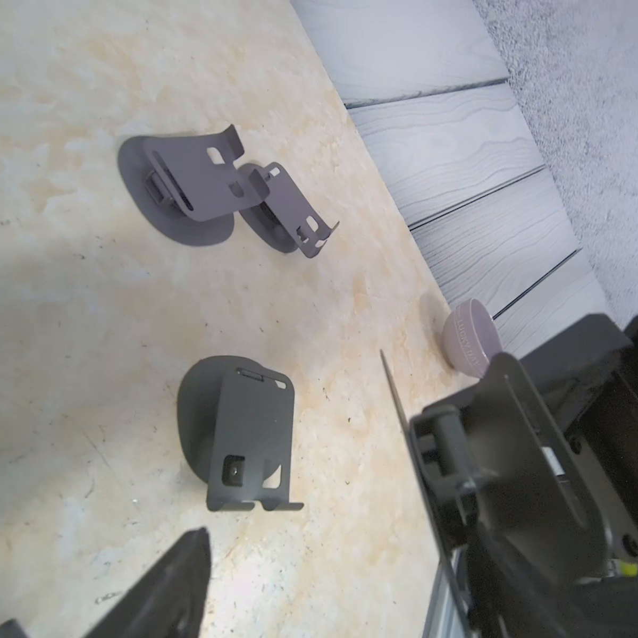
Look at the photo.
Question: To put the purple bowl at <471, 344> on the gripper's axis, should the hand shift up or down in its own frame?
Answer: down

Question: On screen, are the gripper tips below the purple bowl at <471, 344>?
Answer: yes

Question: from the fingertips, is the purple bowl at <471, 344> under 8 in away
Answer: no

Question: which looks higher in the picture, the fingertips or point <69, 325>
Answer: point <69, 325>

